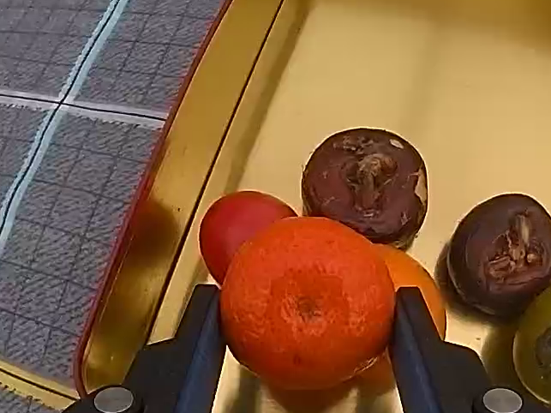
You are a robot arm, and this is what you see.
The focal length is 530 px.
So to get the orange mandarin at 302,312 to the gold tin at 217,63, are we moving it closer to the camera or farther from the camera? farther
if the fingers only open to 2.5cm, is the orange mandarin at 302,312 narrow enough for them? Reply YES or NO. NO
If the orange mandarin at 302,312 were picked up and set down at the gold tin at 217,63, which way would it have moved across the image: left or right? left
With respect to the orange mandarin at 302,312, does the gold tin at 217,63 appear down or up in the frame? up
